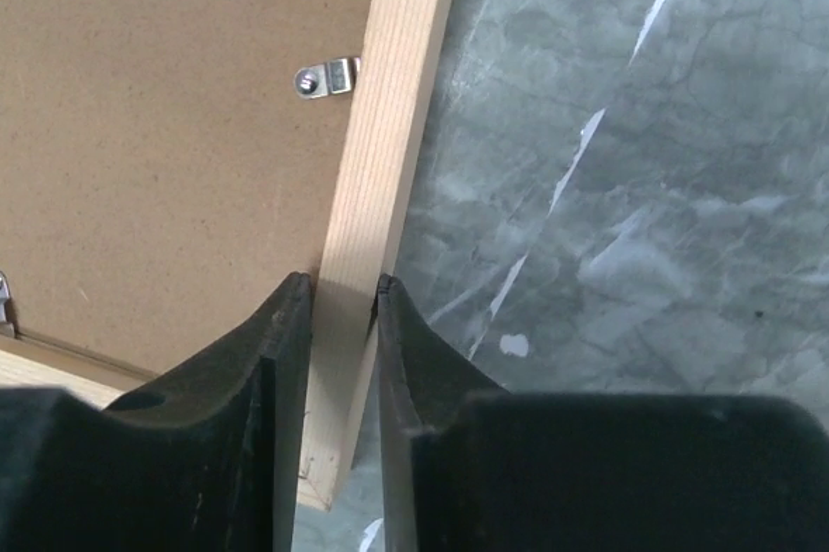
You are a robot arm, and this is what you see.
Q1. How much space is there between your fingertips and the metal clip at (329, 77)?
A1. approx 5.2 centimeters

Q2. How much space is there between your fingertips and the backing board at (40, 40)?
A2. approx 10.8 centimeters

